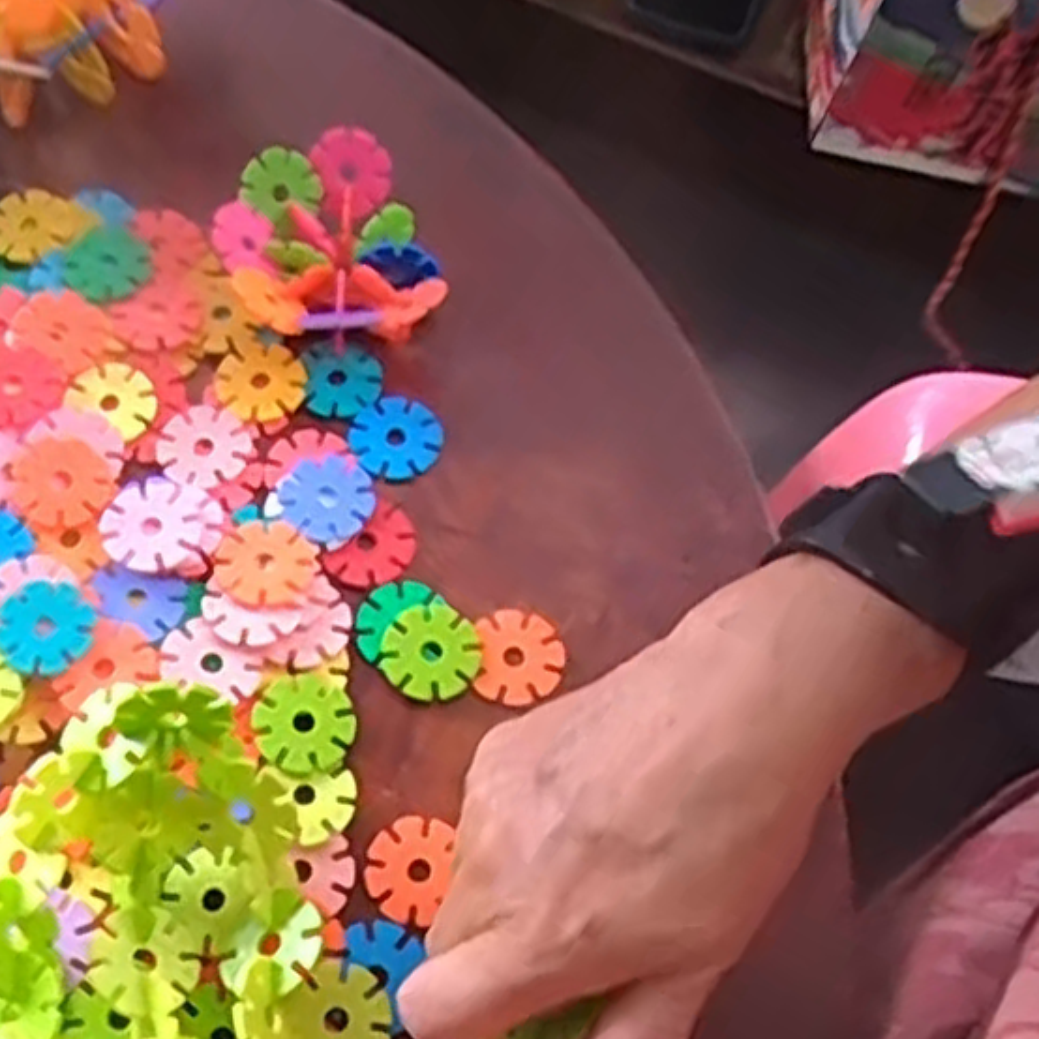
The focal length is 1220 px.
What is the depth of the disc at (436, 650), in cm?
39.4
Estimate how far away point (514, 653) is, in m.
0.393
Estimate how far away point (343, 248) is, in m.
0.419
